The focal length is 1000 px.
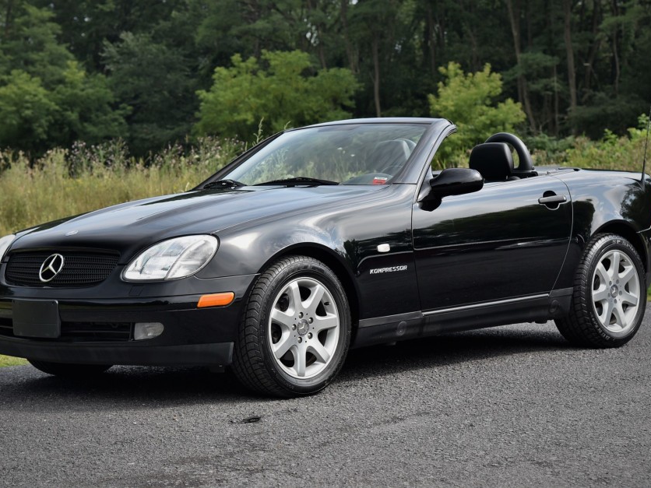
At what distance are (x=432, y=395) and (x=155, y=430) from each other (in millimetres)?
1518

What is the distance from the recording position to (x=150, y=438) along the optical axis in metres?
4.36

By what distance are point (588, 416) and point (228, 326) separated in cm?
178

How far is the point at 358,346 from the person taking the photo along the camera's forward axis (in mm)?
5537

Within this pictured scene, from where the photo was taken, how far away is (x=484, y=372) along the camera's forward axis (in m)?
5.94

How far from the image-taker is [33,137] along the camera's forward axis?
59883 millimetres

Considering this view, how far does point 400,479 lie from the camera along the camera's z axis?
3.70 meters

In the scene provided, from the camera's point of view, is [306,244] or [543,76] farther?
[543,76]

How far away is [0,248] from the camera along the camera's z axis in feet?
18.5

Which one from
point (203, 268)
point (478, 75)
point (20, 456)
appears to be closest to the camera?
point (20, 456)

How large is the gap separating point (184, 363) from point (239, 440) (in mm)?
748

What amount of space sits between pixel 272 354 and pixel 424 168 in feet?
5.34

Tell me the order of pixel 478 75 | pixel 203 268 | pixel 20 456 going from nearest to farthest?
pixel 20 456 < pixel 203 268 < pixel 478 75

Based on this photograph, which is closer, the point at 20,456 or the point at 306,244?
the point at 20,456

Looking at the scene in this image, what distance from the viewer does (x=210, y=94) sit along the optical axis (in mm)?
60087

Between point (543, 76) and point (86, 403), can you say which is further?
point (543, 76)

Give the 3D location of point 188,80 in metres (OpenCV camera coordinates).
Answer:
(-9.19, -10.93, 67.03)

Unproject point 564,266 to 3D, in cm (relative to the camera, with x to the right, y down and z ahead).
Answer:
(156, 15, 659)

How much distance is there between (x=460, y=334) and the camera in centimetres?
762

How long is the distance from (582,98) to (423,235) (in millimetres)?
56391

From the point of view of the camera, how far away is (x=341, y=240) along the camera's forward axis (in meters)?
5.36

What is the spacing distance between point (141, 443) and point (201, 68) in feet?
217

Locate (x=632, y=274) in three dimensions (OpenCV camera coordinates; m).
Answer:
(2.14, 0.21, 7.03)
